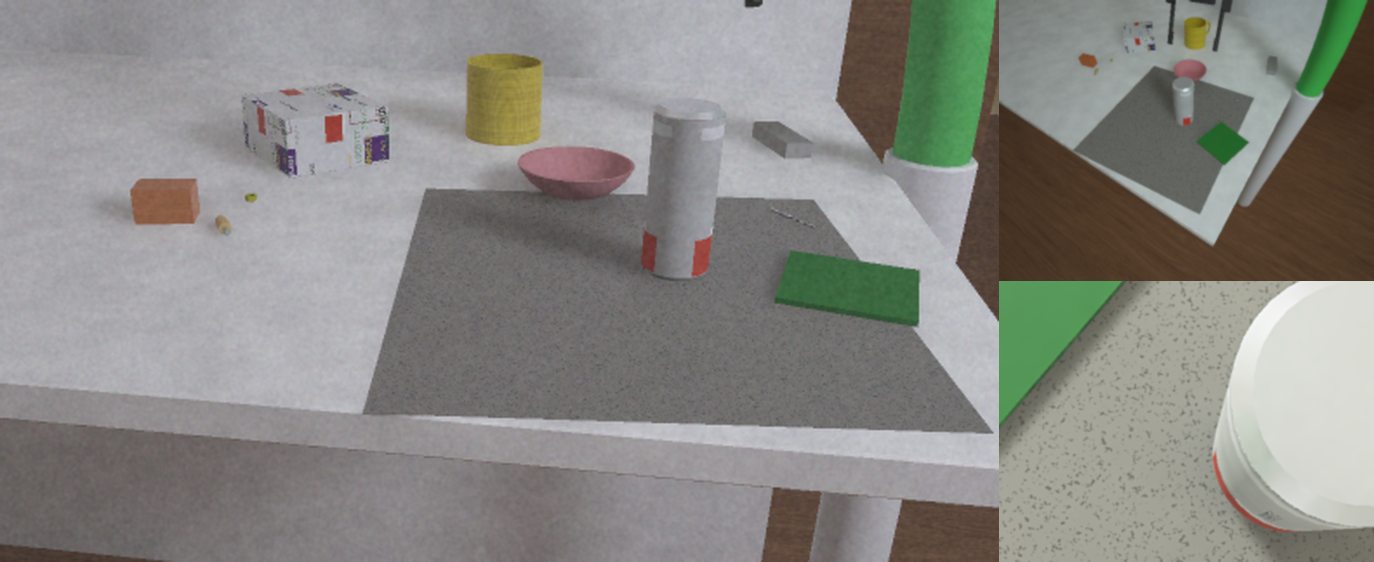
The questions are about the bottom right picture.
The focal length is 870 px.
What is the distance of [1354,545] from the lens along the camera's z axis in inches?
11.76

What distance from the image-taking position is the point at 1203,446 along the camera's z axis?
304mm

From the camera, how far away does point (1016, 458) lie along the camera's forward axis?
0.303 metres

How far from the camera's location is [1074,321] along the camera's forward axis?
0.305 meters

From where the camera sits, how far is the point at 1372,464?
16.8 centimetres
